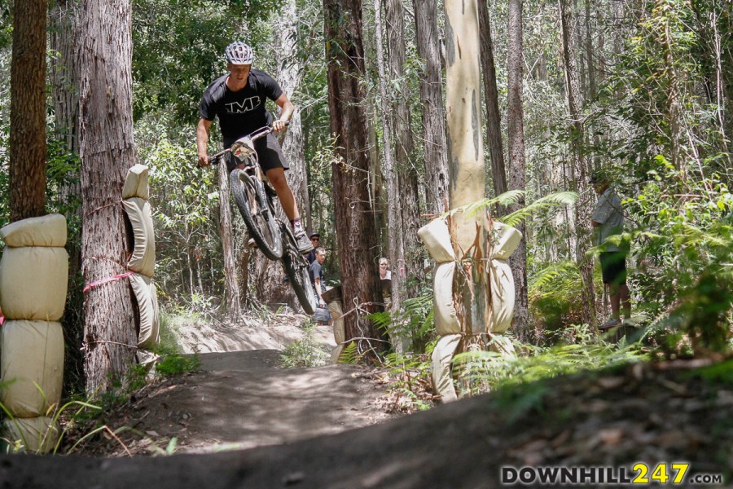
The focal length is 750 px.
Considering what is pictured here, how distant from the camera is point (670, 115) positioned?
352 inches

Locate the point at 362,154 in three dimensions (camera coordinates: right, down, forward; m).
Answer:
(-0.04, -1.05, 8.77)

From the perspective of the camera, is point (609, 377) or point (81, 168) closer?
point (609, 377)

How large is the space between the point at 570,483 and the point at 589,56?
1882 cm

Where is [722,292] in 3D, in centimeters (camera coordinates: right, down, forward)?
(121, 16, 256)

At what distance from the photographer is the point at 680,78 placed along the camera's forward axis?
909 cm

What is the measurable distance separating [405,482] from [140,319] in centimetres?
528

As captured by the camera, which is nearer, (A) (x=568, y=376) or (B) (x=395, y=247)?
(A) (x=568, y=376)

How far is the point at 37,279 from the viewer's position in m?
6.36

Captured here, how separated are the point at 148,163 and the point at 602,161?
1048 cm

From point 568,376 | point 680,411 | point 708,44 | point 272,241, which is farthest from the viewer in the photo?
point 708,44

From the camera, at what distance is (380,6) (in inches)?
440

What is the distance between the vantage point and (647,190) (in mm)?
8133

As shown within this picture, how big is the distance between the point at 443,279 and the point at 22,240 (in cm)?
357

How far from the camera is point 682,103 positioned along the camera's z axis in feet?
29.9

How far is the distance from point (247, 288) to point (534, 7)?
1249 cm

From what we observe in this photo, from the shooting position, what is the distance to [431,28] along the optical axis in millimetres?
11250

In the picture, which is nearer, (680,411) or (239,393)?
(680,411)

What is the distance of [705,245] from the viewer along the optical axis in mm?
6172

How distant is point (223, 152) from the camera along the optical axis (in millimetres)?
8117

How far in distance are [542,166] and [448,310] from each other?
19433 mm

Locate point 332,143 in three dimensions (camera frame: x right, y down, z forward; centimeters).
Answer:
(-40, -120, 893)

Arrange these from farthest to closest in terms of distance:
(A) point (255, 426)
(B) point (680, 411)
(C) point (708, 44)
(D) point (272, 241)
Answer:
(C) point (708, 44) → (D) point (272, 241) → (A) point (255, 426) → (B) point (680, 411)
